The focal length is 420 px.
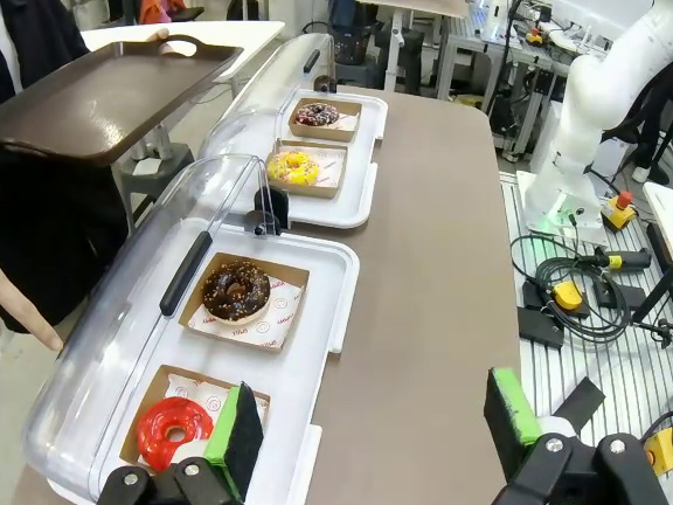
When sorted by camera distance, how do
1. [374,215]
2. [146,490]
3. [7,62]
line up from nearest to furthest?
1. [146,490]
2. [7,62]
3. [374,215]

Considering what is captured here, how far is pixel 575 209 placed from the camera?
0.906 metres

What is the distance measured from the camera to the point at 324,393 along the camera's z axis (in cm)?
49.3

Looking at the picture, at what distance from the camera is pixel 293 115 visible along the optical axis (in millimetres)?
865

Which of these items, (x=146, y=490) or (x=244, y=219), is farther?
(x=244, y=219)

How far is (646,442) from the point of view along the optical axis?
53.3 cm

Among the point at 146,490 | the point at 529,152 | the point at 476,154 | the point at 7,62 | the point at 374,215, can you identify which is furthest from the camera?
the point at 529,152

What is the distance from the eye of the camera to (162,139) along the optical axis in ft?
5.038

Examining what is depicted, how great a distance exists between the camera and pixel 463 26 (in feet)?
7.098

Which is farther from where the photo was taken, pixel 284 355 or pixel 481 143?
pixel 481 143

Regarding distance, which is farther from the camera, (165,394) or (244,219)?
(244,219)

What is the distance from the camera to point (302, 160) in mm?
758

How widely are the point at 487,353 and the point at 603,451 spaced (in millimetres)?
491

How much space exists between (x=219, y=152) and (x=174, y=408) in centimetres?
34.1

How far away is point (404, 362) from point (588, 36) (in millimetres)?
2420

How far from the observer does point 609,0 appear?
171.0 centimetres

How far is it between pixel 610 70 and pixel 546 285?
0.461 meters

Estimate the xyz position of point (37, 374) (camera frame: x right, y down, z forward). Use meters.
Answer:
(-1.176, 0.473, 1.329)

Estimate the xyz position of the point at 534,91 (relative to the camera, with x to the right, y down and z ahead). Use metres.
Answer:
(1.110, -0.907, 2.090)

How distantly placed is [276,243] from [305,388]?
0.229 meters

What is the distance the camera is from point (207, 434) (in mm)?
415

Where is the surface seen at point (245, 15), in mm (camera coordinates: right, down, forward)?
(-792, -2086, 3280)

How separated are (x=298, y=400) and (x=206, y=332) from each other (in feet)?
0.480
